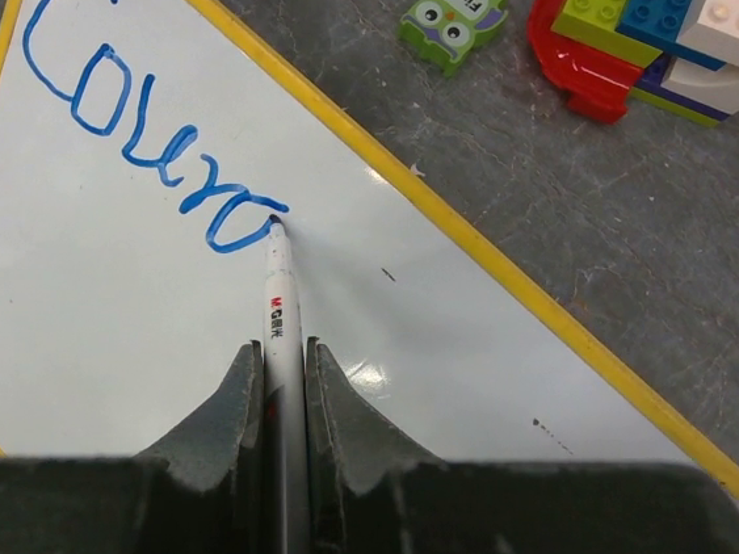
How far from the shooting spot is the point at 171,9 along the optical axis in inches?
6.93

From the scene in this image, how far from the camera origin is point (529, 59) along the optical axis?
1.334ft

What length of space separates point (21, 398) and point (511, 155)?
0.330 meters

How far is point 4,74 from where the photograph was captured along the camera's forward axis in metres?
0.209

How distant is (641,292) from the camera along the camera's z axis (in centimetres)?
38.5

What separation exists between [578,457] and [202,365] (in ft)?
0.440

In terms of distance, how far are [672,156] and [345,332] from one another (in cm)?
31.5

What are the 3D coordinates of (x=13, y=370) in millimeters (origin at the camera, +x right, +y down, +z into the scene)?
(-180, 48, 265)

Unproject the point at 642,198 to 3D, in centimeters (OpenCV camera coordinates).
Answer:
(17.6, -5.1, 39.7)

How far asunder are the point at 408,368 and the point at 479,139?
0.811ft

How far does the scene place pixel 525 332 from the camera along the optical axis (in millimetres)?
169

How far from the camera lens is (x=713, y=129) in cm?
41.2

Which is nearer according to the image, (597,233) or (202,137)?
(202,137)

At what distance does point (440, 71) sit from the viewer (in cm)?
39.7

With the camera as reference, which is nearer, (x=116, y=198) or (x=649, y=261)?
(x=116, y=198)

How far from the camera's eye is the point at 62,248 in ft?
0.741

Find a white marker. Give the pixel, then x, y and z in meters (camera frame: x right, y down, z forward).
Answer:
(277,303), at (-0.025, 0.007, 0.153)

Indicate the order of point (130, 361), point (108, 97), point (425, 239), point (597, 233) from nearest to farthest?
point (425, 239), point (108, 97), point (130, 361), point (597, 233)
